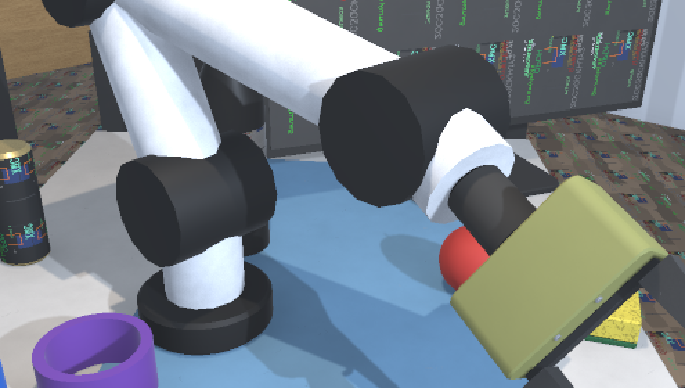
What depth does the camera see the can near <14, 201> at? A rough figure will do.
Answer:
The camera is 30 inches from the can near <14, 201>.
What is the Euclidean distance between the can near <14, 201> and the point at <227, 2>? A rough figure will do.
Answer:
It's about 15 inches.
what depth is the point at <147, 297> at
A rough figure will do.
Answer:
Approximately 27 inches.
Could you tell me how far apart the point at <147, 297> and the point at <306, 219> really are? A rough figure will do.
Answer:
Around 11 inches, point to point.
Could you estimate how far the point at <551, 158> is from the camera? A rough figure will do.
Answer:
The camera is 108 inches from the point at <551, 158>.
